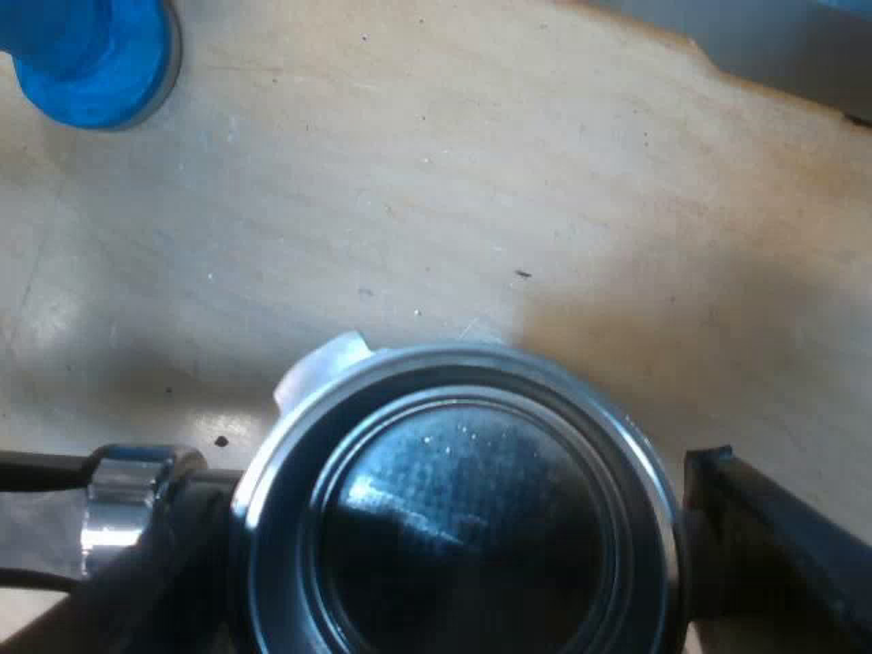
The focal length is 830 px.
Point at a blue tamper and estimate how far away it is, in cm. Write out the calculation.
Position in the image: (89, 56)
Edges: (14, 65), (181, 65)
Span in pixels = 181 - 14 = 167 px
Actual span ≈ 4.9 cm
Distance from the camera = focal length * actual span / span in pixels = 830 * 4.9 / 167 = 24.4 cm
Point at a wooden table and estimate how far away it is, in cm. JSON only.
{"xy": [477, 177], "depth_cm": 23.9}
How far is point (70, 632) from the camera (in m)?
0.077
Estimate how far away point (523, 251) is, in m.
0.236
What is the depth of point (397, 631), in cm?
11.7
